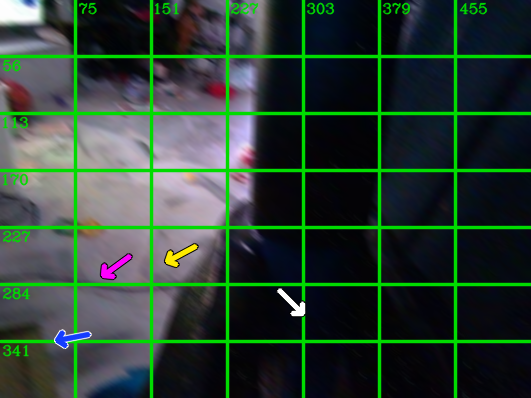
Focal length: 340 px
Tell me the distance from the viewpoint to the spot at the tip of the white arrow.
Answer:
2.8 in
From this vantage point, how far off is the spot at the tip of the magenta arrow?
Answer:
40.5 in
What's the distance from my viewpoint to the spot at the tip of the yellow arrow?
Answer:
44.8 in
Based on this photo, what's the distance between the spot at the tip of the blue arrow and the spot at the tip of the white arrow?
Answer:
39.5 in
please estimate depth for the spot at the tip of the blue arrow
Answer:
33.5 in
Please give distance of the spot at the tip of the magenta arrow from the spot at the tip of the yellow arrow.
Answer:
7.9 in
